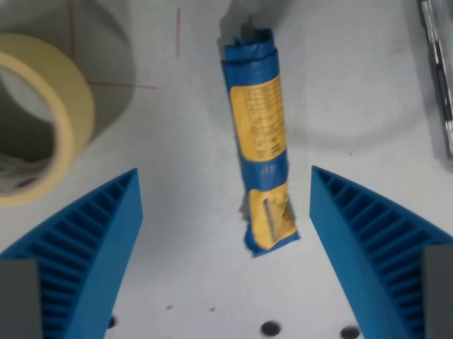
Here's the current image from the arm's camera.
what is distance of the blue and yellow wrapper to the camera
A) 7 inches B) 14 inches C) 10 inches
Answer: C) 10 inches
